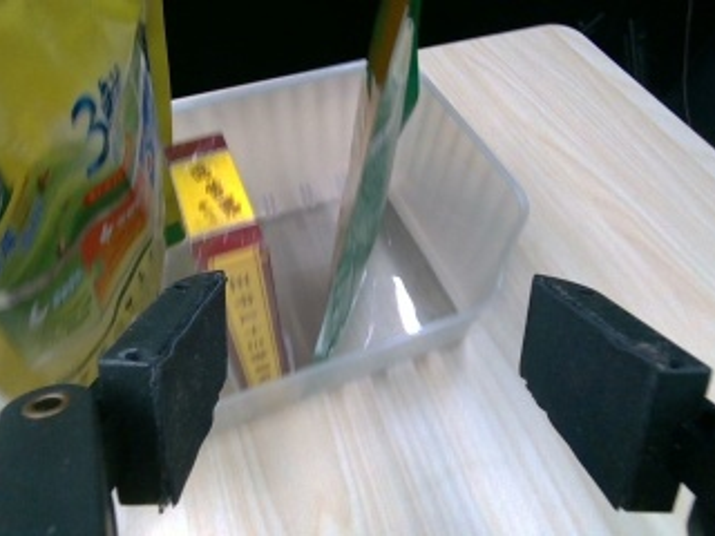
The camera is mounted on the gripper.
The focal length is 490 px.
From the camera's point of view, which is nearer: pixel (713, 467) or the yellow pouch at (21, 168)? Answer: pixel (713, 467)
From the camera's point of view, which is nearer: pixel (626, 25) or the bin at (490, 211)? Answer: bin at (490, 211)
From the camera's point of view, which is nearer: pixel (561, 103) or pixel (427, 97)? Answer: pixel (427, 97)
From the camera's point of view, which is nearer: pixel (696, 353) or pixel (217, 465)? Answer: pixel (217, 465)
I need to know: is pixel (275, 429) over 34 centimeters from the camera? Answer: no
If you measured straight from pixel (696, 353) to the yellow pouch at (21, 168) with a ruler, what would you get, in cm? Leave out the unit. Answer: 32.8
